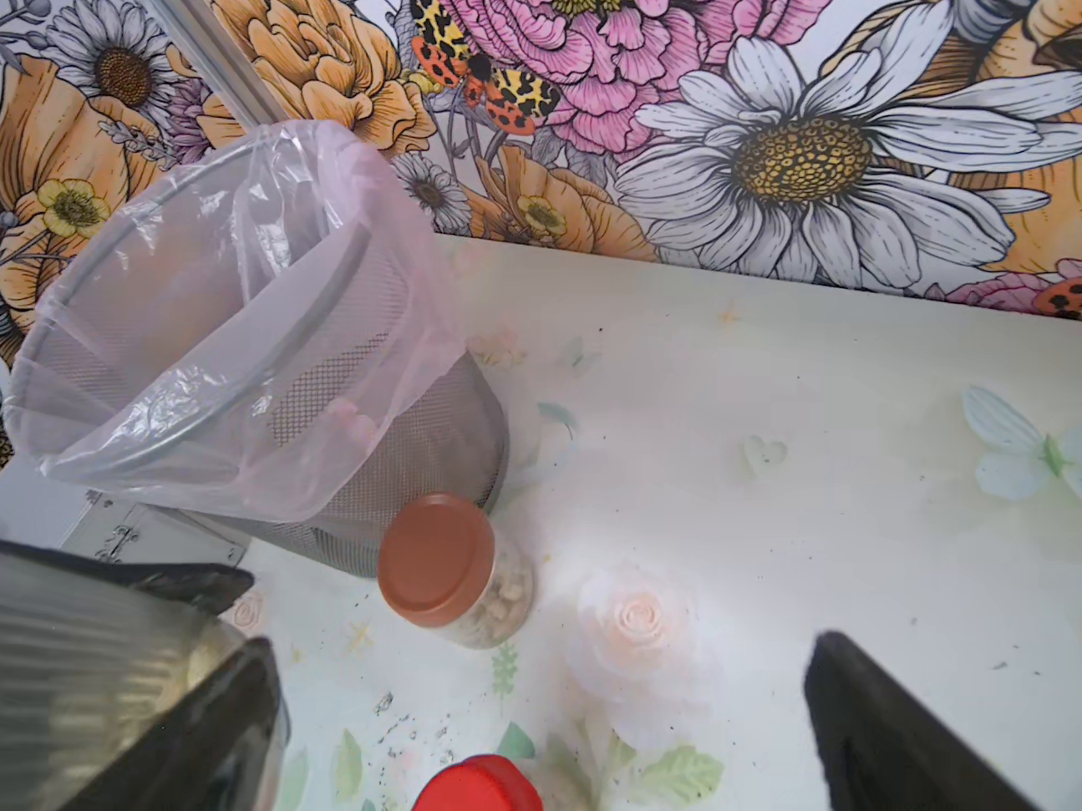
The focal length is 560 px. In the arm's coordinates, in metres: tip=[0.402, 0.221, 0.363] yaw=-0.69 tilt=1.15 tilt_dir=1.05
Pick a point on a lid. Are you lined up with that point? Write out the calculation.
Lid: at (436, 554)
Spot straight below the gripper: (726, 765)
Offset right in the picture ≈ -0.164 m
Offset up in the picture ≈ 0.106 m
Picture right, in the arm's axes = (cos(yaw), sin(yaw)) = (cos(-0.69), sin(-0.69)) = (0.771, -0.637)
Picture up, in the arm's axes = (-sin(yaw), cos(yaw)) = (0.637, 0.771)
Move = offset right · picture right + offset up · picture up = -0.164 · (0.771, -0.637) + 0.106 · (0.637, 0.771) = (-0.059, 0.186) m
New position = tip + move = (0.402, 0.221) + (-0.059, 0.186) = (0.343, 0.407) m
Distance to move = √((-0.059)² + 0.186²) = 0.195 m
Lined up (within 0.02 m)? 0.195 ≥ 0.02, so no
